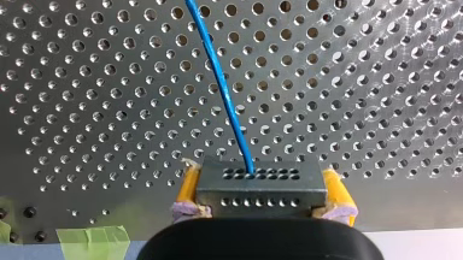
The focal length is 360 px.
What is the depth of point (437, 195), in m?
0.34
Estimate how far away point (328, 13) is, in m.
0.27
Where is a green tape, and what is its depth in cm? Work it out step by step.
Pixel: (93, 243)
Opposite edges: (62, 243), (128, 243)
Size in the image = 128 - 62 = 66 px
Physical size ≈ 6.8 cm
Depth = focal length · physical size / size in the image = 360 · 6.8 / 66 = 37.1 cm
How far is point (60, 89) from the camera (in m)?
0.30
